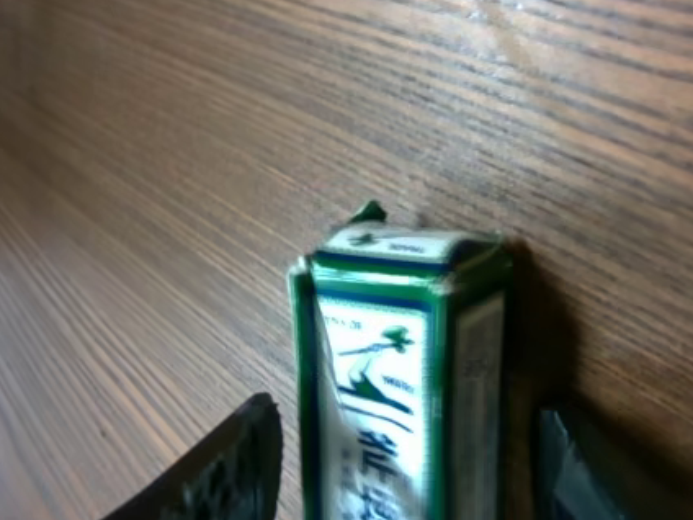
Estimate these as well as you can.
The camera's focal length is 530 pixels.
[INFO] distance from fingertips to the green pack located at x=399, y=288: 3.0 cm.
